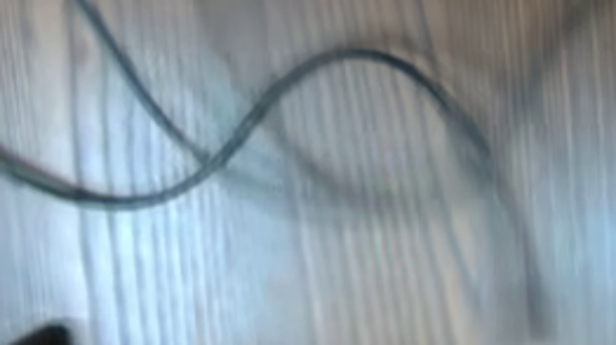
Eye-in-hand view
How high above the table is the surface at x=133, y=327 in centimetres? 0.0 centimeters
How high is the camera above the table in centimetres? 35.1 centimeters
